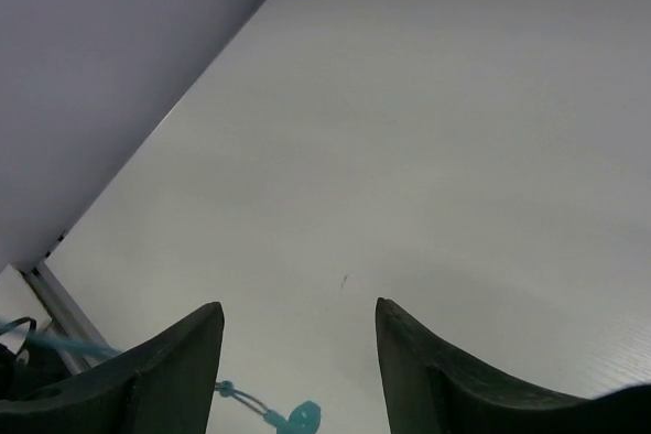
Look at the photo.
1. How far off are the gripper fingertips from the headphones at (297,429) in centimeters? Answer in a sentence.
The gap is 20.4 centimeters.
